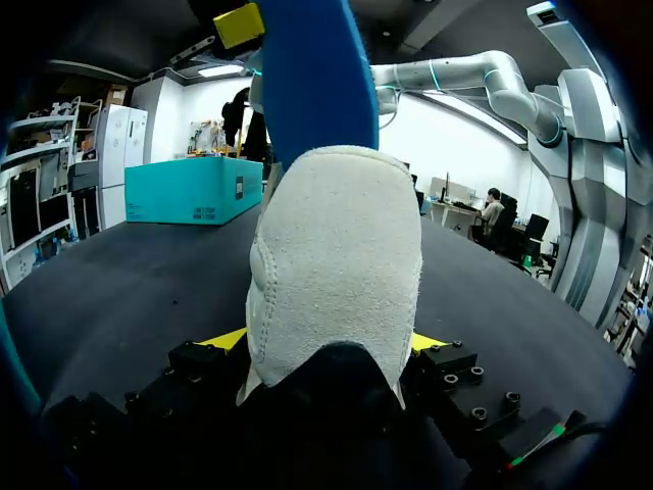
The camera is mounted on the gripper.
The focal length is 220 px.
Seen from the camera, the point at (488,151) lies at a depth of 2.9m.
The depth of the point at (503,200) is 2.9m.
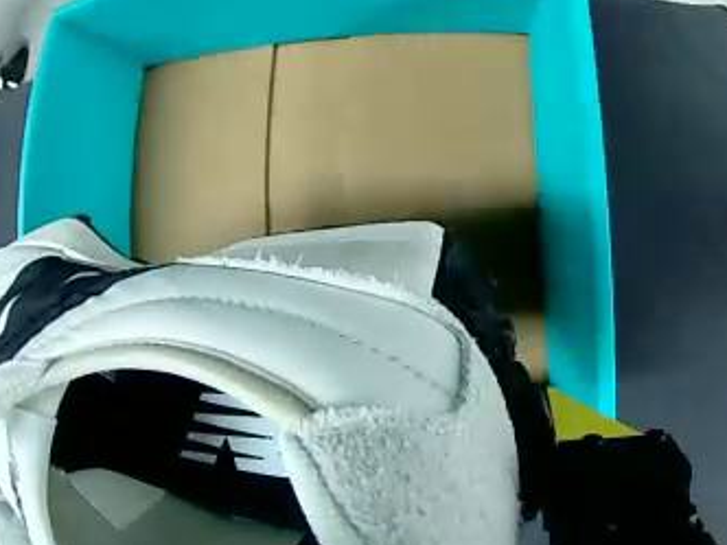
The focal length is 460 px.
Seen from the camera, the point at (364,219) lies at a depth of 0.3m.
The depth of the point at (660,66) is 0.3m.
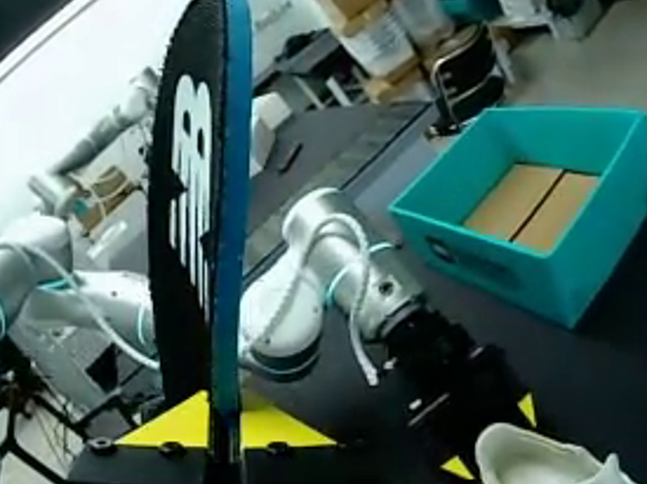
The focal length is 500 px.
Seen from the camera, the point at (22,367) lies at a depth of 2.2m.
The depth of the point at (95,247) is 4.0m.
